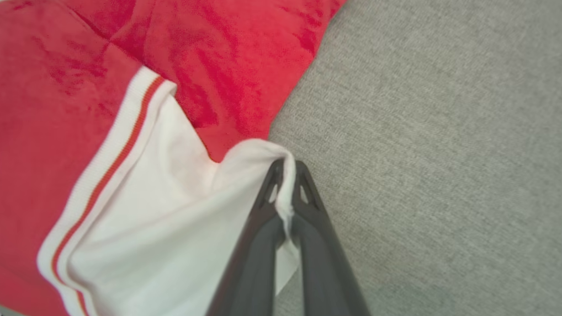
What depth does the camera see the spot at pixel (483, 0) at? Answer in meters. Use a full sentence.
From where the picture was taken, the spot at pixel (483, 0) is about 0.139 meters away.
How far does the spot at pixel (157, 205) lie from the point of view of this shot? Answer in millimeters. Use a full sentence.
In camera coordinates, the spot at pixel (157, 205) has a depth of 120 millimeters.
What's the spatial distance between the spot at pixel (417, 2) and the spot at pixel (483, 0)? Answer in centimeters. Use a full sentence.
The estimated distance from the spot at pixel (483, 0) to the spot at pixel (417, 2) is 3.6 centimeters.
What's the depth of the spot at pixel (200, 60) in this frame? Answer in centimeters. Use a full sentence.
Along the camera's viewing axis, the spot at pixel (200, 60) is 12.5 centimeters out.
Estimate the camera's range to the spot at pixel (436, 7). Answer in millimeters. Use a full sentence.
Seen from the camera, the spot at pixel (436, 7) lies at a depth of 139 millimeters.
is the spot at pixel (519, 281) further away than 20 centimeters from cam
No.
